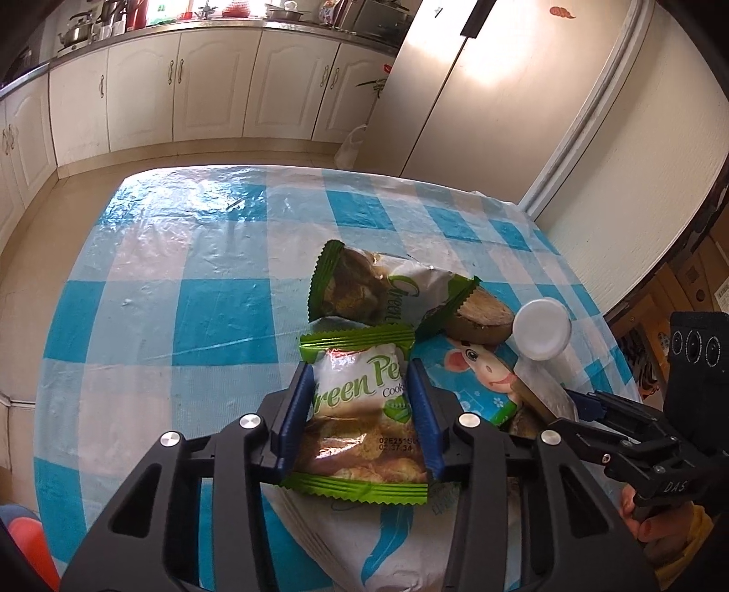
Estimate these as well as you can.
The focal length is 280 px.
**Depth reading at the surface at <340, 283>?**
5.1 inches.

**Where in the image can you see the table? (Use "not visible" if it's out of view.)**
<219, 292>

**How far off is the snack packet @ <365, 419> from the surface at <402, 440>? (Use "not visible" if it's out of view.)**
0.6 inches.

**What's nearer the camera in this picture, the blue wrapper or the surface at <484, 176>? (Use "not visible" if it's out of view.)**
The blue wrapper.

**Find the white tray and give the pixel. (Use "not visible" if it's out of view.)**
not visible

**At which pixel can you see a pale fridge, and how far away, in inches? (Use "not visible" if it's out of view.)**
<479, 91>, 22.6 inches

**Give me the range from the camera to the surface at <495, 256>.**
10.9 inches.

